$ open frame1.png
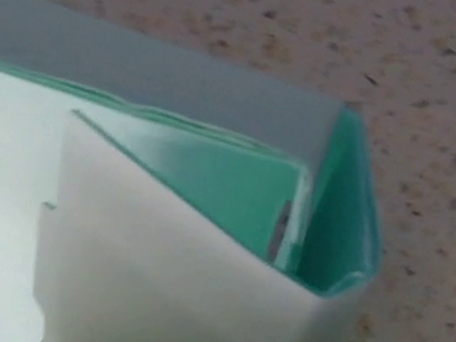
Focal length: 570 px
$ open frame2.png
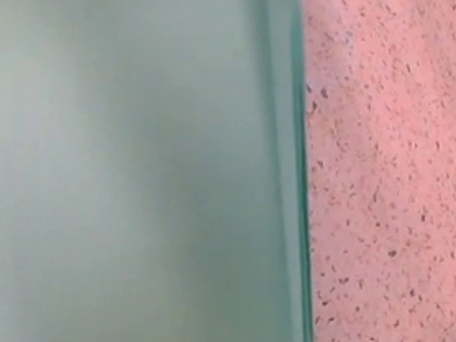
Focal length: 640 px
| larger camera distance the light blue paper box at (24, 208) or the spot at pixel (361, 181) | The spot at pixel (361, 181). |
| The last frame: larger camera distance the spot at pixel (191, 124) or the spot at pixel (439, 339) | The spot at pixel (439, 339). |
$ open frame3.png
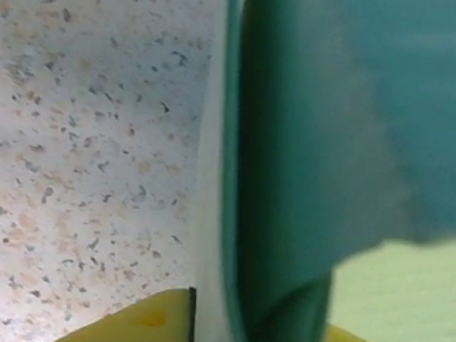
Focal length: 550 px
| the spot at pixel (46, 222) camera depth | 161 mm. |
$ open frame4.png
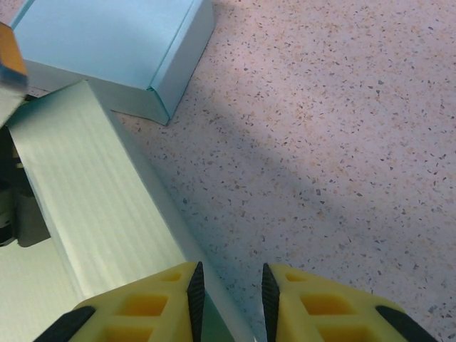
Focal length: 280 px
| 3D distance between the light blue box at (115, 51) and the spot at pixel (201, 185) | 121 mm. |
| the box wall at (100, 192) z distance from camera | 113 mm. |
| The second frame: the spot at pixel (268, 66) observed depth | 232 mm. |
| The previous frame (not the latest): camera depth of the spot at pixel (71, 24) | 153 mm. |
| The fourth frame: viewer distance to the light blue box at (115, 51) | 209 mm. |
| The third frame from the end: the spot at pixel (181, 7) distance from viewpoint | 210 mm. |
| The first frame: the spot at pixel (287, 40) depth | 151 mm. |
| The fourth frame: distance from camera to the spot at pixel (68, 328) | 56 mm. |
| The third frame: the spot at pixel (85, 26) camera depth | 155 mm. |
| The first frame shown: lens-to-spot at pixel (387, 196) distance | 139 mm. |
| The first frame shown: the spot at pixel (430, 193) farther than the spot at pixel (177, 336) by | 69 mm. |
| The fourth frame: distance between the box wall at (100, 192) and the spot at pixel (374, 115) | 201 mm. |
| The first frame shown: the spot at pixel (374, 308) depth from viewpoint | 136 mm. |
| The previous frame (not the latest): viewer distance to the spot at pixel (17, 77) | 151 mm. |
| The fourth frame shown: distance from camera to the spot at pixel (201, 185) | 213 mm. |
